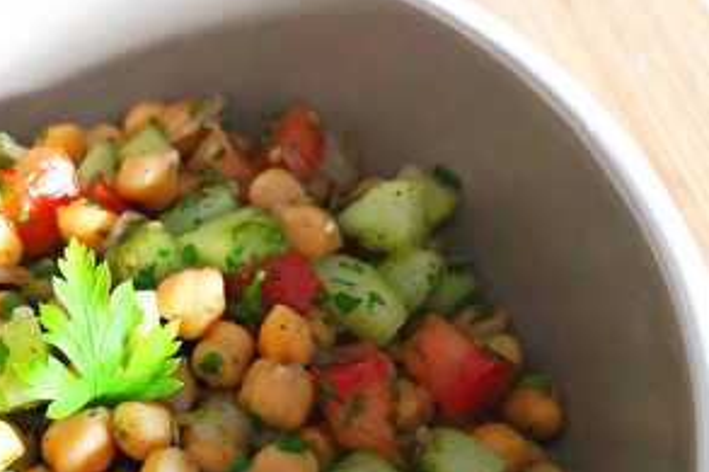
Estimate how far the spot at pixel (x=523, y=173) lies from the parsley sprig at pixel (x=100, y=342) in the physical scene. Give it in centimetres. 6.4
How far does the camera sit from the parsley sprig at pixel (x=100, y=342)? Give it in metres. 0.272
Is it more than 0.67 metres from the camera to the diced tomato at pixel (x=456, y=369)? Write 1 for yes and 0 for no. 0
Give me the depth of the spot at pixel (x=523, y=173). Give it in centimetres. 28.3
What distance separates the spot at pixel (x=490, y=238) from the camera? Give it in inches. 11.7
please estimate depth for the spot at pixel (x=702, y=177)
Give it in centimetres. 30.5
